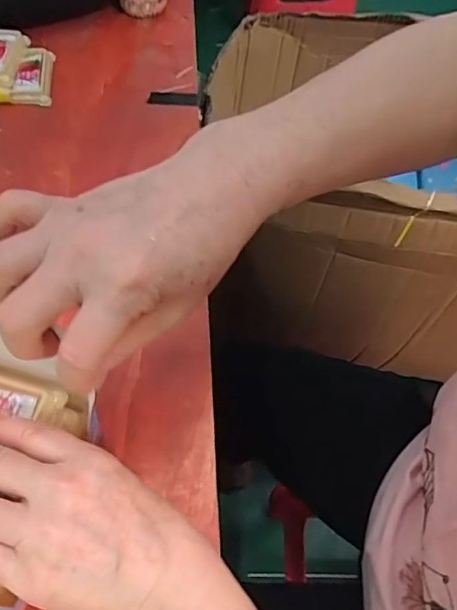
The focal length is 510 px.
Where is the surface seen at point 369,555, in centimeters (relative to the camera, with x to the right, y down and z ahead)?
(10.9, 19.6, 39.3)

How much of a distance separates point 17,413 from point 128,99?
1.244 ft

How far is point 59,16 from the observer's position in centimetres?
57.8

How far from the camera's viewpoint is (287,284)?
0.654 meters

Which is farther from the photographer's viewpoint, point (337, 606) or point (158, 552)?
point (337, 606)

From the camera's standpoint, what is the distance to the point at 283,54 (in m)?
0.817

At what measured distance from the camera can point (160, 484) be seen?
35.3 centimetres

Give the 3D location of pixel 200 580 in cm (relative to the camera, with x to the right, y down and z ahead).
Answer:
(-1.4, 13.3, 23.5)

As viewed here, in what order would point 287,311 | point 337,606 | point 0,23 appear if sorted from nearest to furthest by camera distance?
point 337,606 → point 0,23 → point 287,311

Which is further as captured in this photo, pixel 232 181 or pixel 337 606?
pixel 337 606

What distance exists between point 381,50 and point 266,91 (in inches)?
23.59

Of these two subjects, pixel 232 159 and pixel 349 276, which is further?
pixel 349 276

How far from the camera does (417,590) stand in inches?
14.13

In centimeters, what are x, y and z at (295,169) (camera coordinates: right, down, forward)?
(3.2, -6.6, 26.6)

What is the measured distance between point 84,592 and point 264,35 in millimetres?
777

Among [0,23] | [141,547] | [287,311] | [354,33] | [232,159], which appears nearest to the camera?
[141,547]

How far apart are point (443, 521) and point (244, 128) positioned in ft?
0.844

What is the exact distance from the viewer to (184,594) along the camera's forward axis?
0.743 feet

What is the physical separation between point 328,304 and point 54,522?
0.515 meters

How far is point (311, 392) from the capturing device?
24.06 inches

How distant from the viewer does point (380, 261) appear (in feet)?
1.989

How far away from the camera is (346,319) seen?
698mm

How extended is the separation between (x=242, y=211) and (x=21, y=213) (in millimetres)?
107
